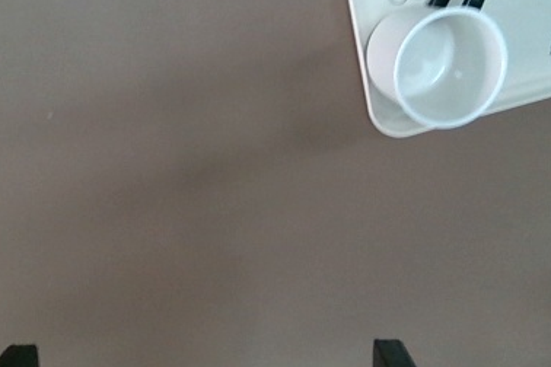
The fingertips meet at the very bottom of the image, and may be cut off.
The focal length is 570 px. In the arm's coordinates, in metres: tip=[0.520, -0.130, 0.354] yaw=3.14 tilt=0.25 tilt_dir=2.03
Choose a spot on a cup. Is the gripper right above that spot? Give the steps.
Cup: at (446, 70)
Where the gripper would land: (185, 88)
Error right in the picture: about 0.245 m
Error up in the picture: about 0.005 m
Picture right, in the arm's axes = (cos(yaw), sin(yaw)) = (cos(3.14), sin(3.14)) = (-1.000, 0.002)
Picture up, in the arm's axes = (-sin(yaw), cos(yaw)) = (-0.002, -1.000)
Move = error right * picture right + error up * picture up = 0.245 * (-1.000, 0.002) + 0.005 * (-0.002, -1.000) = (-0.245, -0.005) m
Target = tip + move = (0.520, -0.130) + (-0.245, -0.005) = (0.275, -0.135) m
Length of the move = sqrt((-0.245)^2 + (-0.005)^2) = 0.245 m
Lined up (within 0.02 m)? 0.245 >= 0.02, so no
